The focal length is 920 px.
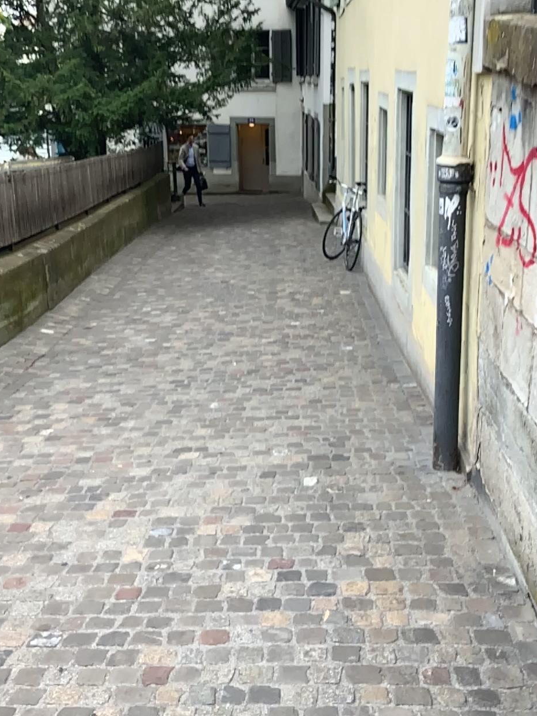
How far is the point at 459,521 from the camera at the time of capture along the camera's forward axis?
12.0 ft

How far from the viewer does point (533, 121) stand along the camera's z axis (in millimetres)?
3019

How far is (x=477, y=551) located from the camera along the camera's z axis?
337 cm

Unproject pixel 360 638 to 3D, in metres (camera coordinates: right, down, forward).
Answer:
(0.28, 0.86, 2.84)

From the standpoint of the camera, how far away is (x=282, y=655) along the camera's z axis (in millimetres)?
2755

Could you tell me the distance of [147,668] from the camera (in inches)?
107

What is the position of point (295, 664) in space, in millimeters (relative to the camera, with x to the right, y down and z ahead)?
(78, 898, 2703)

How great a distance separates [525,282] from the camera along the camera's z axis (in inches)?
124

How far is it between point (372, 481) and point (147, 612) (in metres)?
1.37

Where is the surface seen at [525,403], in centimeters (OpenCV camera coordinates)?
(87, 16, 312)

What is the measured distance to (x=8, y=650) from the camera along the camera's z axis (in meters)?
2.84

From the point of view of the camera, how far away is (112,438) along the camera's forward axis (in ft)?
15.9

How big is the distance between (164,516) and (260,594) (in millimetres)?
818

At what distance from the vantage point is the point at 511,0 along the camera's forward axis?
3.44 m
